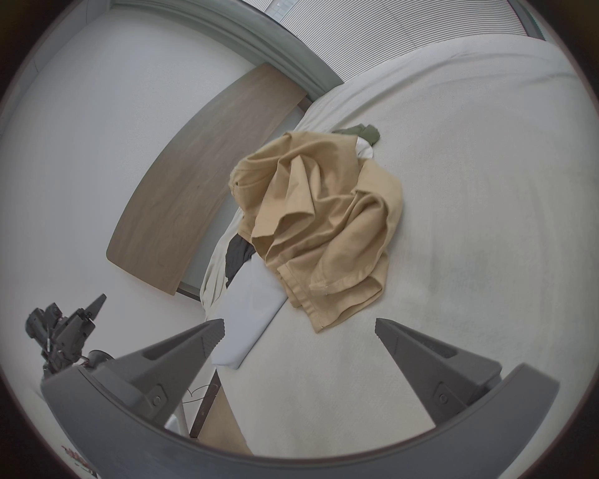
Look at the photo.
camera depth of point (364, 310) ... 15.2cm
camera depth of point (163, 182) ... 57.6cm
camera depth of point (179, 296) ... 69.8cm
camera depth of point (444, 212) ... 12.9cm
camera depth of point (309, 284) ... 17.9cm
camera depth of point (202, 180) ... 66.8cm
